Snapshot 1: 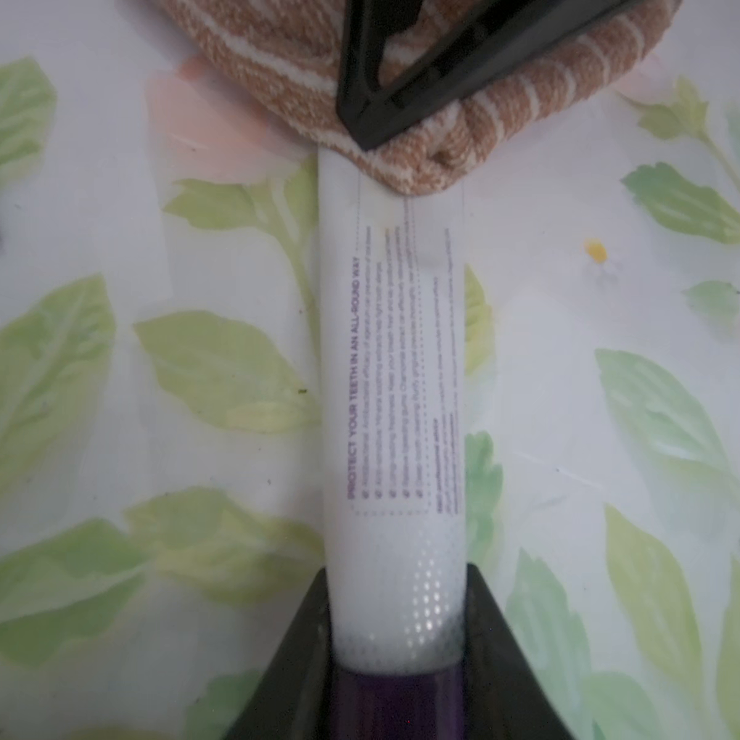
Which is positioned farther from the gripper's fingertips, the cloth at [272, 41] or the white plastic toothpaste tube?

the cloth

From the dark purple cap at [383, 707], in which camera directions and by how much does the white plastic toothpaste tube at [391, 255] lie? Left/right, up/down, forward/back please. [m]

0.000 metres right; 0.080 metres up; 0.039 metres forward

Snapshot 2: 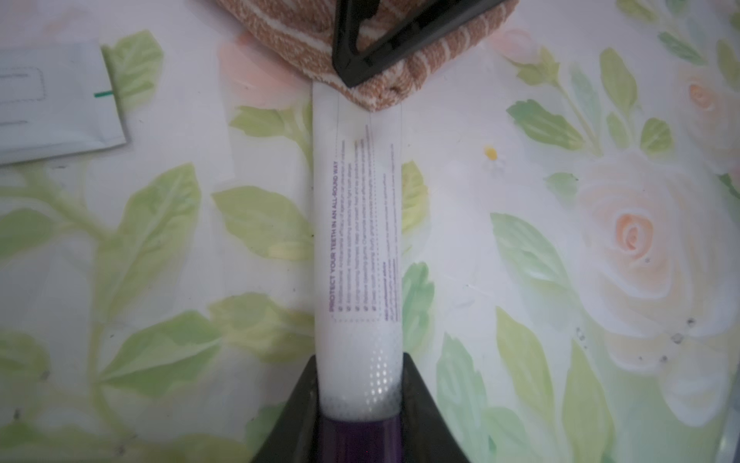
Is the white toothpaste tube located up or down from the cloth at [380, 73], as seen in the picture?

down

